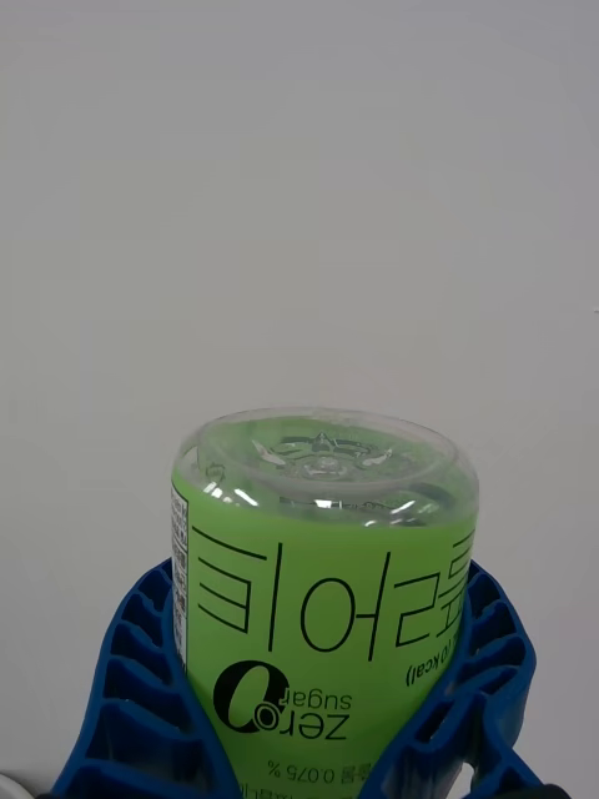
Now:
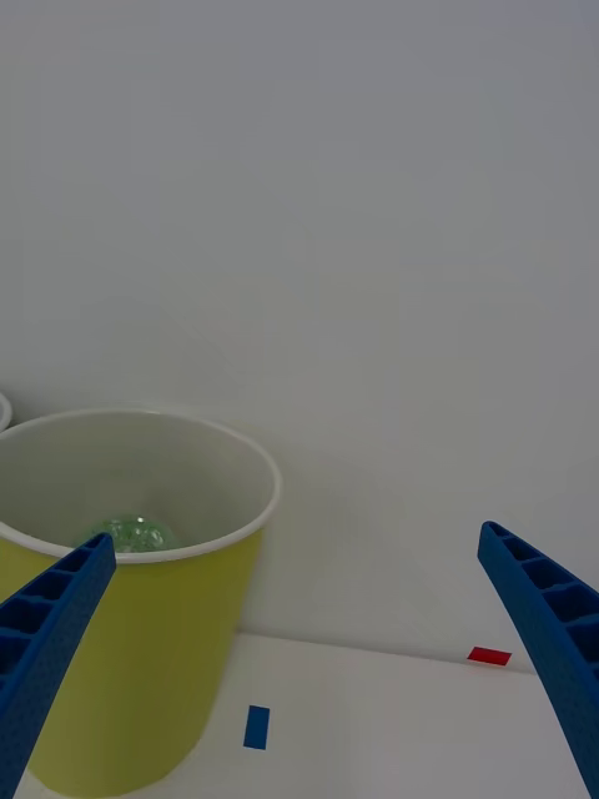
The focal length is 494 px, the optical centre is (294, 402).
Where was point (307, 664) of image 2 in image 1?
out of view
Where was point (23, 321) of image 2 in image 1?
[60, 706]
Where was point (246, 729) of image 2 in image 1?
out of view
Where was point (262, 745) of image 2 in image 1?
out of view
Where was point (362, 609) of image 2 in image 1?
out of view
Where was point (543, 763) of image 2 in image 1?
out of view
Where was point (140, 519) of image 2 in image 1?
out of view
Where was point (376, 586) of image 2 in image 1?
out of view
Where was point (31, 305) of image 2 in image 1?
[68, 688]
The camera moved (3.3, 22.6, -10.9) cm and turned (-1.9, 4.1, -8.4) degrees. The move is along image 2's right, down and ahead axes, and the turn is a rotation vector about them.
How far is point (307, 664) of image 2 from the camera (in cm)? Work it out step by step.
In image 1: out of view, so can't triangulate
Estimated depth ≈ 49.2 cm
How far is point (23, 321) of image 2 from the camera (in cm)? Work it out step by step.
In image 1: (60, 706)
Lens distortion: small
With the camera's turn undone = (60, 706) rotated by (1.9, -4.1, 8.4) degrees = (-22, 655)
Shift in y = 655 - 321 = 334 px
Pixels from centre = 655 - 402 = 253 px
Depth = (focal length * move down - pixels from centre * move ahead) / shift = (494 * 22.6 - 253 * (-10.9)) / 334 = (11164.4 - (-2757.7)) / 334 = 13922.1 / 334 = 41.7 cm
